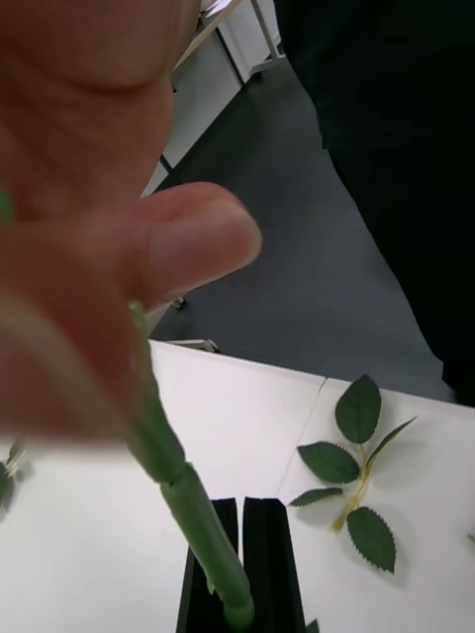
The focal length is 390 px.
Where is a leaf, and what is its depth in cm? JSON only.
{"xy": [368, 532], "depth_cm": 27.7}
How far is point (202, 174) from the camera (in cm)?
257.3
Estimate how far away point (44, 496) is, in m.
0.480
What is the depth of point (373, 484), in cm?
30.8
